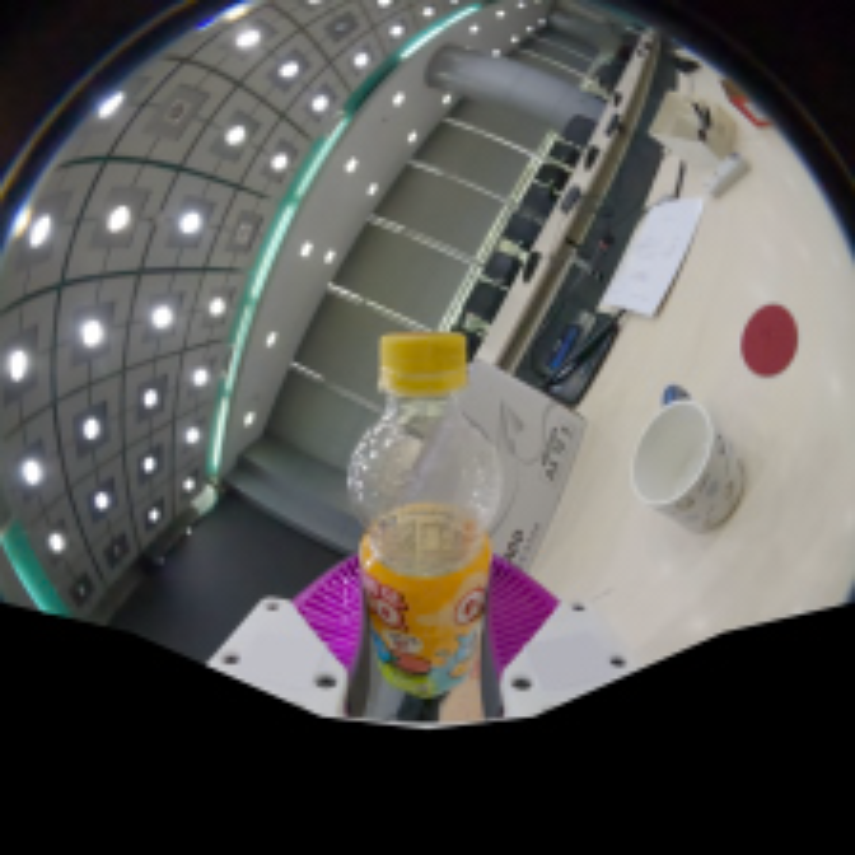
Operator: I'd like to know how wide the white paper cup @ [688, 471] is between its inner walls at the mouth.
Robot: 89 millimeters.
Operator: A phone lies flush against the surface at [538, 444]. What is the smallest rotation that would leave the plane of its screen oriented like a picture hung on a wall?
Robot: 2°.
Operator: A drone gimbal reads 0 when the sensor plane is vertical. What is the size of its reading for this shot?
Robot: 4°.
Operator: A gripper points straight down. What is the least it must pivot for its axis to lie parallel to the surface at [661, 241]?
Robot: 88°.
